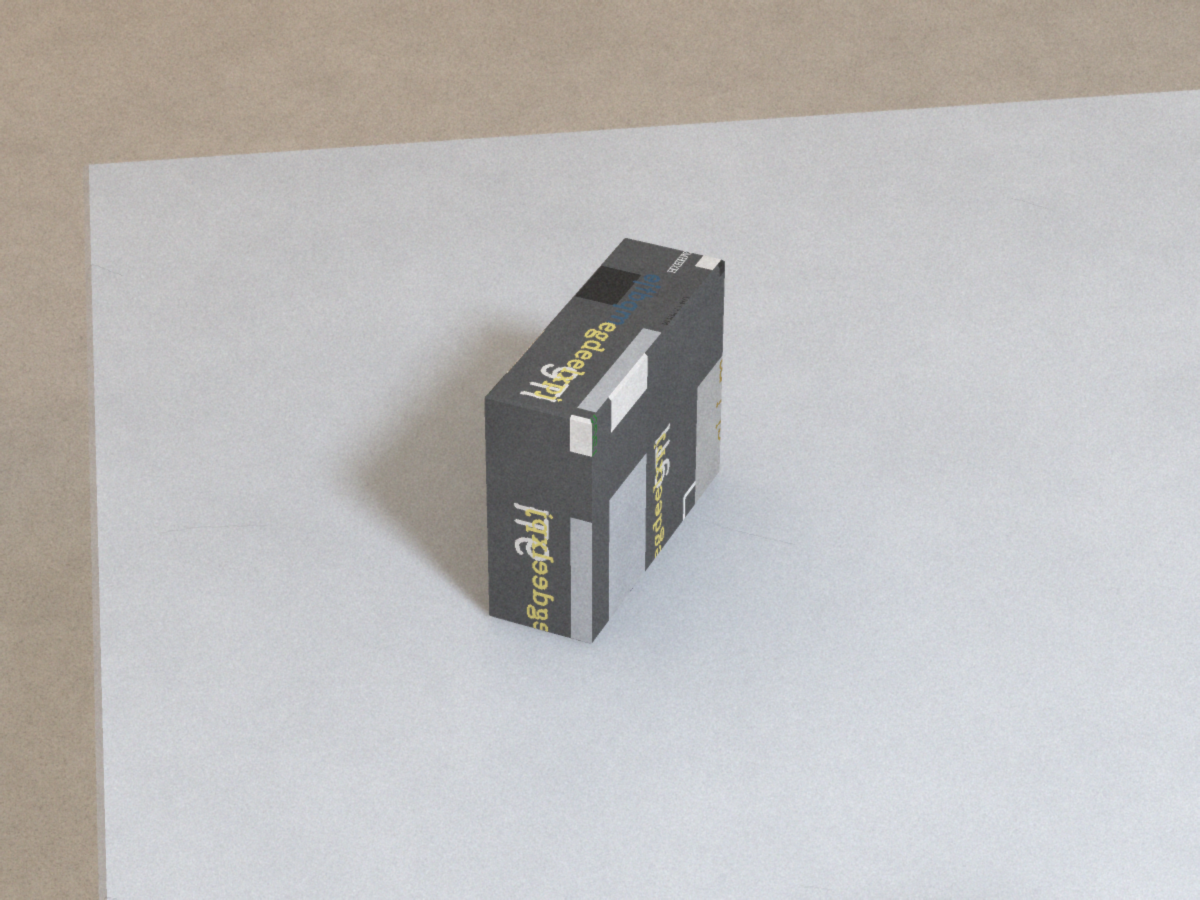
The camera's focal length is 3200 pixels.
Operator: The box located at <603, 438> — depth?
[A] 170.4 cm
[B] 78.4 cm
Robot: [B]
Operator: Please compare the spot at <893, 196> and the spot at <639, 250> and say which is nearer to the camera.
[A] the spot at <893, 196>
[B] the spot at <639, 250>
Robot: [B]
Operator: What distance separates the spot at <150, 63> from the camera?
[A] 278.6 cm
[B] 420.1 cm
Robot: [A]
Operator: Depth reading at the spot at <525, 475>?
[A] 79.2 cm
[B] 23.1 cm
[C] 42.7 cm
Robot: [A]
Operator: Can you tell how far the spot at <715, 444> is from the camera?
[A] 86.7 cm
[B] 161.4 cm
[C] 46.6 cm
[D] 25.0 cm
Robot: [A]
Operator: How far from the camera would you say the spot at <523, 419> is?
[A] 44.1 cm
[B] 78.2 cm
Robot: [B]
